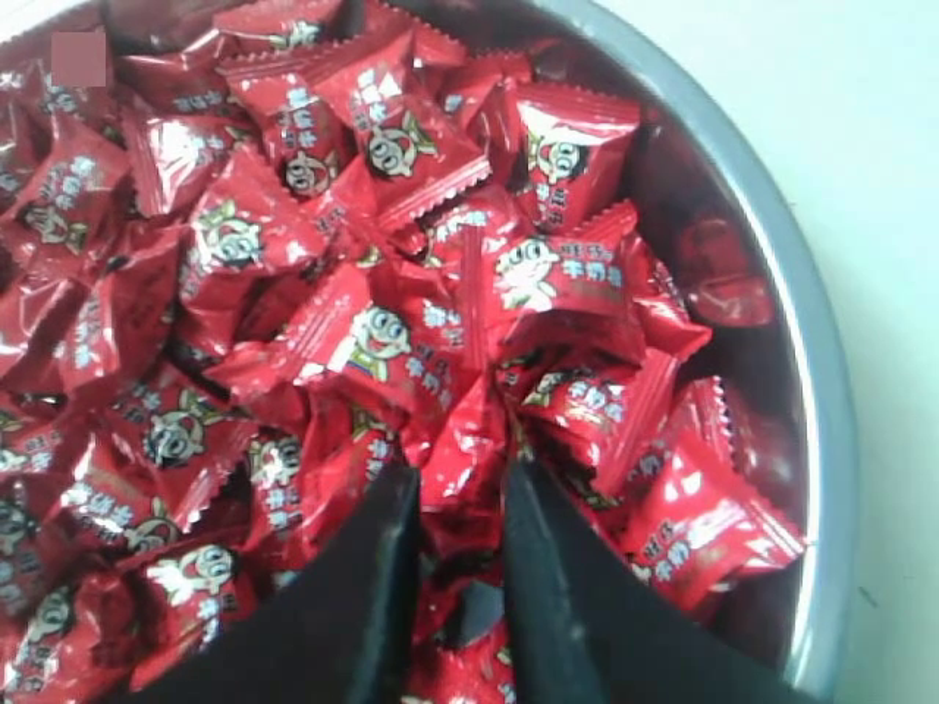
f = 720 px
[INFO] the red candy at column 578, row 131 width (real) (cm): 2.2
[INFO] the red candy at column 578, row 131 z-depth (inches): 6.3
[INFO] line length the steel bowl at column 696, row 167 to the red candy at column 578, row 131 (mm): 27
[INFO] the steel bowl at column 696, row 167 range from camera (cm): 14.8
